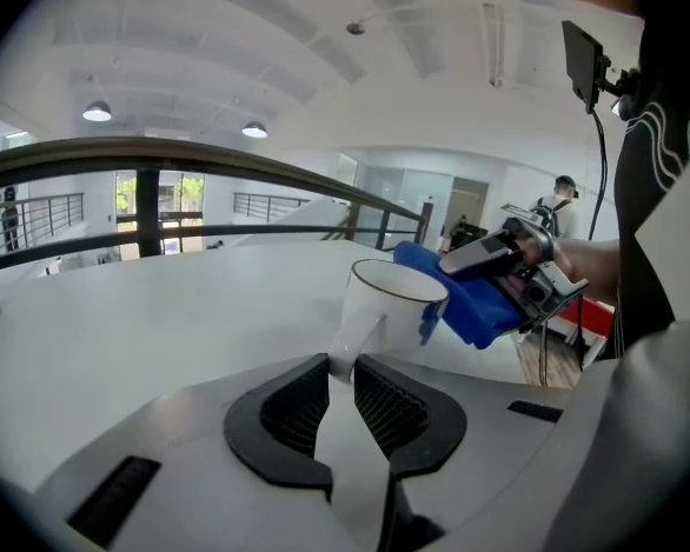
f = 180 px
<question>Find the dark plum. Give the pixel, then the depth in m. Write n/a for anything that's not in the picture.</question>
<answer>n/a</answer>
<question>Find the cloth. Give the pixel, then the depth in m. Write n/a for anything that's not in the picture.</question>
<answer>(466, 299), 0.15 m</answer>
